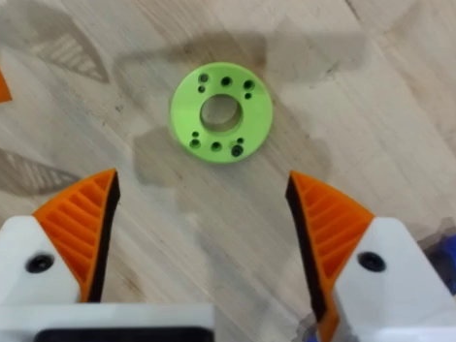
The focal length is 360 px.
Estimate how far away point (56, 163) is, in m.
0.345
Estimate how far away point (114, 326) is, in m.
0.091
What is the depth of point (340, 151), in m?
0.333
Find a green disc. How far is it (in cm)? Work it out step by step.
Location: (219, 145)
Opposite edges: (171, 112), (272, 112)
Apparent span = 272 - 171 = 101 px
Physical span ≈ 8.7 cm
Distance from the camera = focal length × physical span / apparent span = 360 × 8.7 / 101 = 31.0 cm
